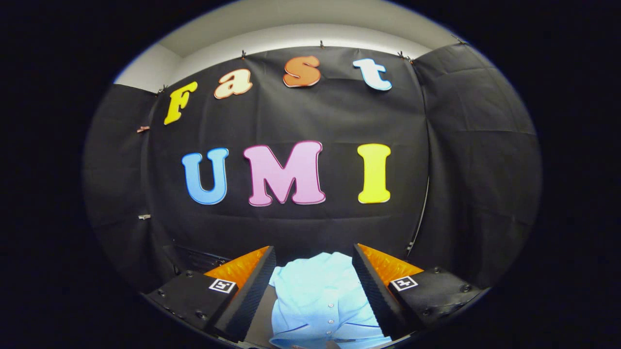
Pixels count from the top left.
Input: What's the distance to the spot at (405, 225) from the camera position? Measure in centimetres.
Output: It's roughly 66.7 centimetres from the lens.
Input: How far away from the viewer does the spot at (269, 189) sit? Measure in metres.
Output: It's 0.682 metres away.
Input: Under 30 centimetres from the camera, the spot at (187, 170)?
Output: no
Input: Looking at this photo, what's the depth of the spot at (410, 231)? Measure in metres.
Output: That's 0.671 metres.
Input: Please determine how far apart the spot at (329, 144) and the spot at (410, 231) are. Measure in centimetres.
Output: roughly 64.4 centimetres
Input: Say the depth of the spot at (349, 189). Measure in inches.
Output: It's about 26.1 inches away.
